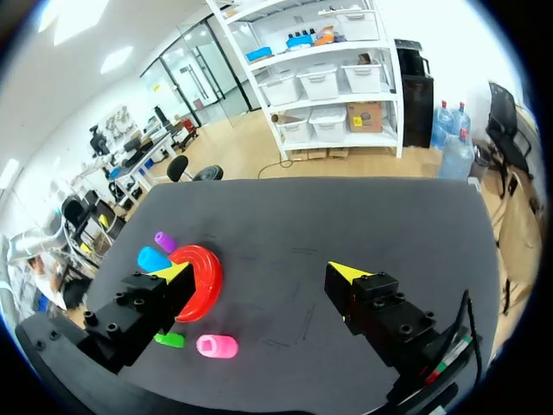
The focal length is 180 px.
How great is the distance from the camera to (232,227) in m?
0.399

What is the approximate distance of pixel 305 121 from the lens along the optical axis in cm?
138.5

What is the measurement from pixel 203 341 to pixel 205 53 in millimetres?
4128

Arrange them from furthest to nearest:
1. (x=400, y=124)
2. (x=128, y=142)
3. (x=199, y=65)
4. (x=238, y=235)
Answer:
(x=199, y=65) > (x=128, y=142) > (x=400, y=124) > (x=238, y=235)

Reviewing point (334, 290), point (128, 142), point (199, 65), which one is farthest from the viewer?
point (199, 65)

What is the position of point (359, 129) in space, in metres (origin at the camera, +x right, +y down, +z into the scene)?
(0.781, -0.613, 1.312)

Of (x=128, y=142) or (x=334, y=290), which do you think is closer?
(x=334, y=290)

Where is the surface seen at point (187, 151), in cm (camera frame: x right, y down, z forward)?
(-150.4, -96.8, 320.1)

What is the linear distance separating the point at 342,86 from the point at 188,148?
3074 mm

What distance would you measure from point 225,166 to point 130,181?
9.817 ft

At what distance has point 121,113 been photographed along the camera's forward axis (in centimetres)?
291.2

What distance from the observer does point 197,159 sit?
8.827 ft

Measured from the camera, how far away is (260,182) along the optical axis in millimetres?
468

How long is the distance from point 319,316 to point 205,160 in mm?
2630

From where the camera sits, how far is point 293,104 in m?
1.253

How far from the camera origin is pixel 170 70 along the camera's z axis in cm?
291.8

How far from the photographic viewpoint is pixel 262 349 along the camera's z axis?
20.1 centimetres

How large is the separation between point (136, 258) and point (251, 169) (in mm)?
1538

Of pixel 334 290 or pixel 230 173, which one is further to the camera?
pixel 230 173

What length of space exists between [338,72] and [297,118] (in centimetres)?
55.7

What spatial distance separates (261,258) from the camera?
31.8 centimetres

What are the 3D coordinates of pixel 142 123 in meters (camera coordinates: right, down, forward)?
(-3.052, -1.941, 3.431)

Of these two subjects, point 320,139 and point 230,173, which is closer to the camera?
point 320,139
